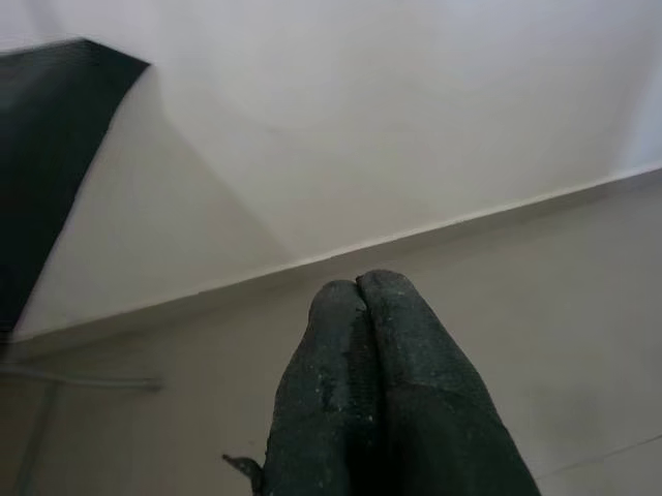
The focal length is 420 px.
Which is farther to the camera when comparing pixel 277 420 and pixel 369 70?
pixel 369 70

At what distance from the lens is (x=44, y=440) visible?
848 mm

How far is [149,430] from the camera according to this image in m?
0.834

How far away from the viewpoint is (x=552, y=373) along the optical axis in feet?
2.869

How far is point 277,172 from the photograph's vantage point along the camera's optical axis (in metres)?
0.918

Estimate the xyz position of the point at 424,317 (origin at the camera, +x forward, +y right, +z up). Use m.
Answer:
(0.074, 0.015, -0.011)

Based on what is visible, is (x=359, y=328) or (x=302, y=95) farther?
(x=302, y=95)

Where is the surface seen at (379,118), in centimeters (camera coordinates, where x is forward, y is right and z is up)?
(90.3, 8.4, 28.4)

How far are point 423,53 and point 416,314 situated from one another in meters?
0.883

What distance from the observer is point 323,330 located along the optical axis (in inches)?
2.88

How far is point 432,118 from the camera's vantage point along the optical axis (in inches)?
36.84

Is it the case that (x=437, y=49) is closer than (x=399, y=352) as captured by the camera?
No

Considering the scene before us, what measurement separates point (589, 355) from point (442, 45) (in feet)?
2.324

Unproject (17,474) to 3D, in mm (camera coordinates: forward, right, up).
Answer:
(816, -621, -426)

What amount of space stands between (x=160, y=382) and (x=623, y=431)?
92.1 centimetres

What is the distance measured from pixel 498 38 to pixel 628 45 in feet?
1.085

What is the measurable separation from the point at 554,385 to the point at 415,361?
0.935 meters

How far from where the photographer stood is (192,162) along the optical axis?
85.8 cm

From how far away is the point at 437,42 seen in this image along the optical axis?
837 millimetres

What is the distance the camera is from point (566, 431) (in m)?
0.819

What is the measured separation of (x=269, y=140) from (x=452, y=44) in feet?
1.357
